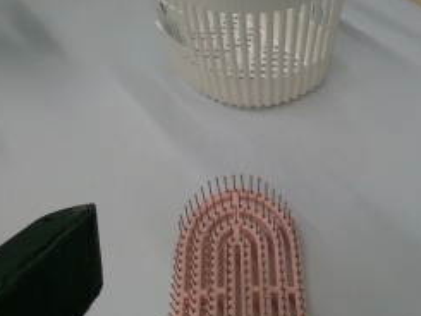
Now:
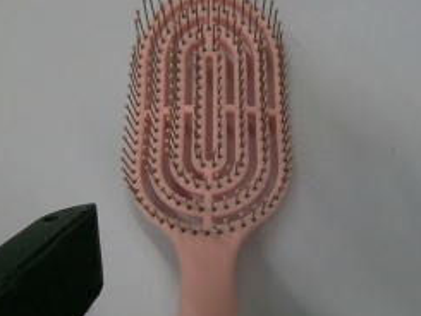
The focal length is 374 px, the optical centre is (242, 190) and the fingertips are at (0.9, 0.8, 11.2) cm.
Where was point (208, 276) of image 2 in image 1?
out of view
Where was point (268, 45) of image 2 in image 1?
[285, 232]
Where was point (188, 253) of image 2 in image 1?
out of view
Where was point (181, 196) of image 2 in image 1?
out of view
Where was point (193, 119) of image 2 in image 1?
[225, 300]
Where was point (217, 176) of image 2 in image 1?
out of view
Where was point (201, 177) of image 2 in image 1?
out of view
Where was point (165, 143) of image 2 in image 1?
out of view
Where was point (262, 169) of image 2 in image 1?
out of view
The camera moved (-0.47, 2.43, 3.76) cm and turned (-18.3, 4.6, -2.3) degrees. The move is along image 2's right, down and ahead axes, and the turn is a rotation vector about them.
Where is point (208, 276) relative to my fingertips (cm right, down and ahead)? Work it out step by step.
Match in image 1: out of view, so can't triangulate
Estimated depth ≈ 13.8 cm
Right of the camera = (x − centre x) × depth / focal length = (208 − 242) × 13.8 / 374 = -1.3 cm
Down from the camera = (y − centre y) × depth / focal length = (276 − 190) × 13.8 / 374 = 3.2 cm
Offset = (right, down, depth) − fingertips = (-1.3, 3.2, 13.8) − (0.9, 0.8, 11.2) = (-2.2, 2.4, 2.6) cm
Between the fingers? no
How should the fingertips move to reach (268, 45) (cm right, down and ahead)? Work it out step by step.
Match in image 1: (285, 232)
Lens distortion: small
Without the rotation = (285, 232) rotated by (18.3, -4.6, 2.3) degrees = (256, 112)
Shift in y = 112 − 45 = 67 px
Pixels from centre = 112 − 190 = -78 px
Depth = (focal length × move down − pixels from centre × move ahead) / shift = (374 × 2.43 − (-78) × 3.76) / 67 = (908.82 − (-293.28)) / 67 = 1202.1 / 67 = 17.9 cm
Right of the camera = (x − centre x) × depth / focal length = (268 − 242) × 17.9 / 374 = 1.2 cm
Down from the camera = (y − centre y) × depth / focal length = (45 − 190) × 17.9 / 374 = -6.9 cm
Offset = (right, down, depth) − fingertips = (1.2, -6.9, 17.9) − (0.9, 0.8, 11.2) = (0.3, -7.7, 6.7) cm
Between the fingers? no
